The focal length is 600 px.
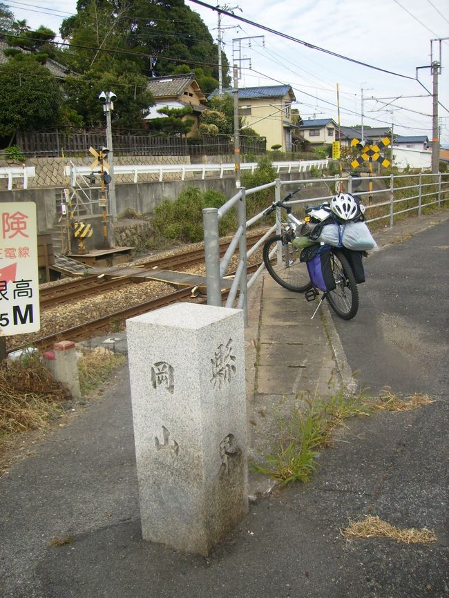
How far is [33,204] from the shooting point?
165 inches

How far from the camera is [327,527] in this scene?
274cm

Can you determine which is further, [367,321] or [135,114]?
[135,114]

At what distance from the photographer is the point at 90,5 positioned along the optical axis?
1693 inches

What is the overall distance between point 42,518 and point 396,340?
3.48 metres

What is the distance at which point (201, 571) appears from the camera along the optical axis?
96.7 inches

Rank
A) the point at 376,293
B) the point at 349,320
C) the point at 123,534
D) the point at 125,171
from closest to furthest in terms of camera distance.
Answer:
the point at 123,534 < the point at 349,320 < the point at 376,293 < the point at 125,171

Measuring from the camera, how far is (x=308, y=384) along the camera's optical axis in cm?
436

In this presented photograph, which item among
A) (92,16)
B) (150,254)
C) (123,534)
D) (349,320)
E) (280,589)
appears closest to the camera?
(280,589)

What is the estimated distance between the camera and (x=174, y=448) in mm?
2488

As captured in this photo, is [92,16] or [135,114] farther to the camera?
[92,16]

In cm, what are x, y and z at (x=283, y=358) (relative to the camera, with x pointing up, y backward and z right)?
(-48, -491, 48)

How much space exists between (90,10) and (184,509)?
150 feet

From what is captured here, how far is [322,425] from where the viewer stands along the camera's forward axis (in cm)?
362

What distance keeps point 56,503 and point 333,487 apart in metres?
1.42

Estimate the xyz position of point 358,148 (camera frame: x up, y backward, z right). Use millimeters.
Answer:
(4659, -18453, 4147)

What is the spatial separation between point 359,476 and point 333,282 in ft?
9.37

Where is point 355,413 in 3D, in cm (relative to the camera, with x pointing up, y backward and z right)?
(-73, -383, 84)

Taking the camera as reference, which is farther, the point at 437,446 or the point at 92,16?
the point at 92,16

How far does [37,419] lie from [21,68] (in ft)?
75.5

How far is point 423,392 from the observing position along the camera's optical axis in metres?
4.21

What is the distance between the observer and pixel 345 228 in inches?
227

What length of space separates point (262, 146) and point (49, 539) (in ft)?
149
